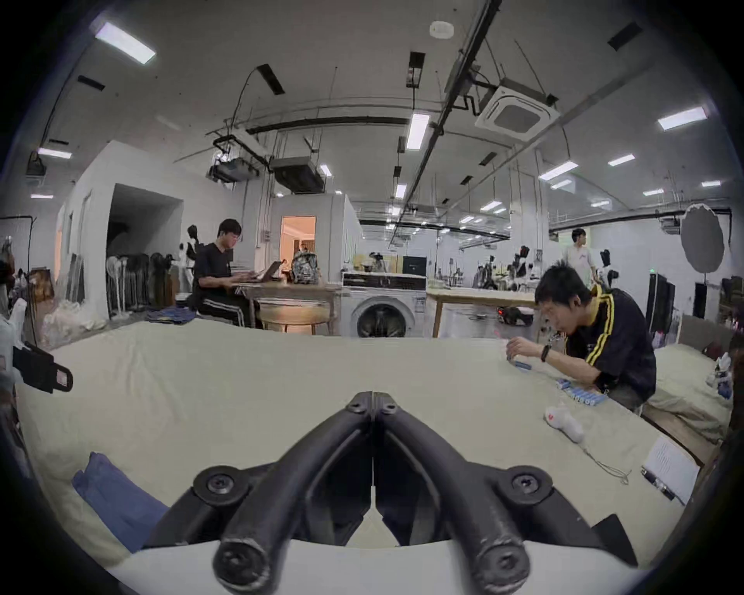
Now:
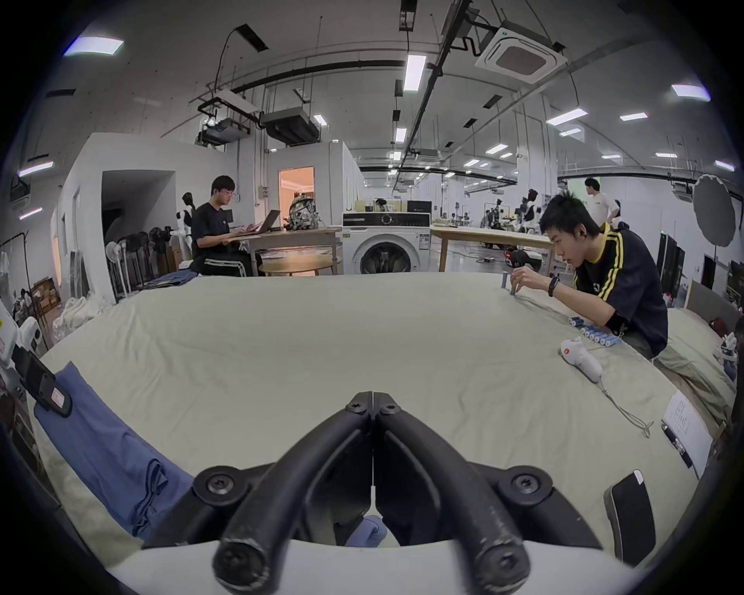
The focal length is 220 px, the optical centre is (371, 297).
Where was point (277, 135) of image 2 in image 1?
[284, 181]
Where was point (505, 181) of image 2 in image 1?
[498, 236]
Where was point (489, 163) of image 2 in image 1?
[483, 219]
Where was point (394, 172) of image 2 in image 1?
[392, 227]
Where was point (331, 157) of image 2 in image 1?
[333, 209]
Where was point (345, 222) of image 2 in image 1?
[345, 282]
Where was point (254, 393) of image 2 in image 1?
[265, 454]
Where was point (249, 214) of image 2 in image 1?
[250, 256]
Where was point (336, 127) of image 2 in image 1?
[340, 179]
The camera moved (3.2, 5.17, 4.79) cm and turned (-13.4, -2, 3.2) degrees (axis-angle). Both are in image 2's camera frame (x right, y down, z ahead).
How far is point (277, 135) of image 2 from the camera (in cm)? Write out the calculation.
In image 1: (284, 181)
Lens distortion: too large to triangulate
Estimated depth ≈ 426.0 cm
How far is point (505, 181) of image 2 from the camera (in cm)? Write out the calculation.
In image 1: (498, 236)
Lens distortion: too large to triangulate
Estimated depth ≈ 633.2 cm
